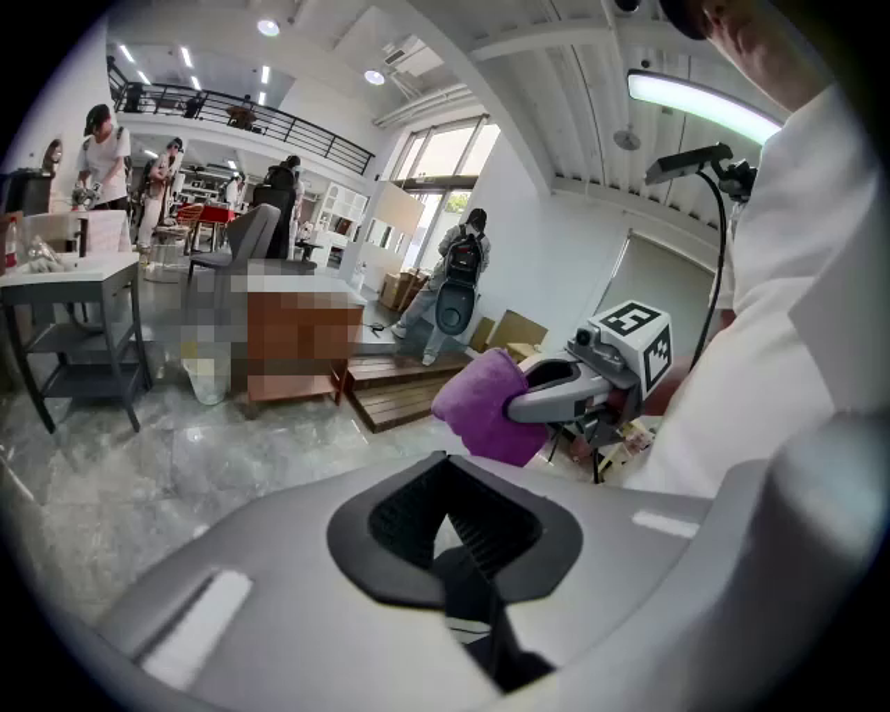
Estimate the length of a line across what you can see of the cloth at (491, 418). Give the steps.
Actual size ~ 8.6 cm
Edge pixels: (465, 444), (528, 383)
Size in pixels = sqrt((528 - 465)**2 + (444 - 383)**2) = 88 px
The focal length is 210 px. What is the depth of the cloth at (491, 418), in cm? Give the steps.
Distance from the camera = focal length * actual size / size in pixels = 210 * 8.6 / 88 = 20.5 cm
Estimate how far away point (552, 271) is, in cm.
254.9
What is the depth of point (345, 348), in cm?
128.1
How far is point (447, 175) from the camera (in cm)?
389.6
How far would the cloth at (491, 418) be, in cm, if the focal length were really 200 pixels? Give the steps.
Distance from the camera = focal length * actual size / size in pixels = 200 * 8.6 / 88 = 19.5 cm
